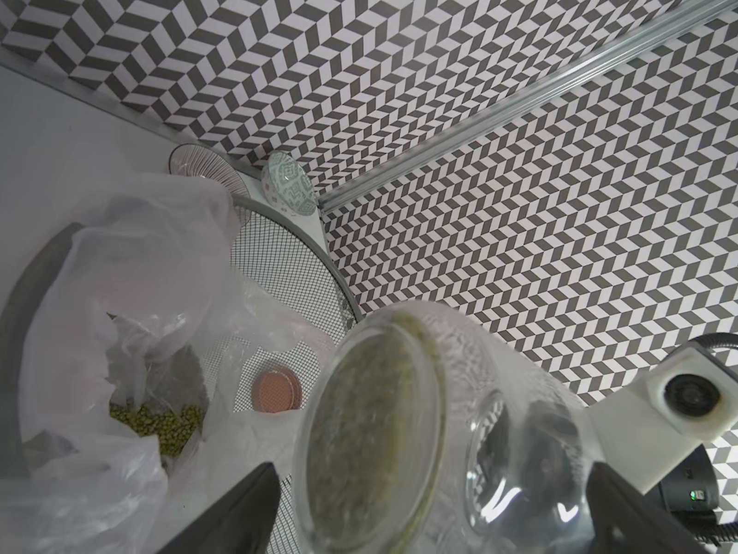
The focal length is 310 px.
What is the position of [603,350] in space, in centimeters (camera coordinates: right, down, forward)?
(44.9, 13.2, 53.1)

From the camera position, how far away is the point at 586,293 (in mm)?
545

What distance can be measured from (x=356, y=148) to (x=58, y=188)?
0.44 metres

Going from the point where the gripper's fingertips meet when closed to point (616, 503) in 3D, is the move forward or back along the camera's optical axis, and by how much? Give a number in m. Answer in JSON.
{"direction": "back", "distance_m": 0.027}

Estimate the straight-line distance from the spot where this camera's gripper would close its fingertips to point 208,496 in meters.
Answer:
0.31

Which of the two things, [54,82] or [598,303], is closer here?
[54,82]

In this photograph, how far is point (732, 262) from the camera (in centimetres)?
43.3

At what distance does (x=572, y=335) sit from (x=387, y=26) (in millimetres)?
578

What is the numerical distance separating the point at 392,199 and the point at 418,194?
0.07m

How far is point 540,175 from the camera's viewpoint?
0.58 metres

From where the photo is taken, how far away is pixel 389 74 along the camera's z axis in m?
0.51

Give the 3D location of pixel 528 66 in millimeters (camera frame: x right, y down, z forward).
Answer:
(293, -358, 546)

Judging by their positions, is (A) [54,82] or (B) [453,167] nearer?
(A) [54,82]

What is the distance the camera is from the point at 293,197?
64.3 centimetres

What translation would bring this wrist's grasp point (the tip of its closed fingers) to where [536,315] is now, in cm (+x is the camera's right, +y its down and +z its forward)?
(32.9, 1.9, 49.7)

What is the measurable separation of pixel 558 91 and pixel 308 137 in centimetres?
48.1

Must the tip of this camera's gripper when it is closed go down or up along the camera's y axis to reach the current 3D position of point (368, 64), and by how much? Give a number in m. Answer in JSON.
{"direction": "up", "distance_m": 0.355}

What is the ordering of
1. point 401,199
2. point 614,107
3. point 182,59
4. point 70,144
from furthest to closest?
point 401,199, point 614,107, point 182,59, point 70,144

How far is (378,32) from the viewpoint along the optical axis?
44.7cm

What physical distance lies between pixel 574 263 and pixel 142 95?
73.9 centimetres

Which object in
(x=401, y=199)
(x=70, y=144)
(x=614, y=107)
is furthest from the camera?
(x=401, y=199)

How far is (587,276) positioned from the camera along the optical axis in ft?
1.78

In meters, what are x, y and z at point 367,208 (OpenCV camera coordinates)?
(0.005, -0.152, 0.771)

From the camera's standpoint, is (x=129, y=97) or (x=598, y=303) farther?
(x=598, y=303)

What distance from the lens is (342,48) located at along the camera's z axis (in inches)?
18.16

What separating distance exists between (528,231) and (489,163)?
157mm

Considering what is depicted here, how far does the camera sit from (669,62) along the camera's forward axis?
18.94 inches
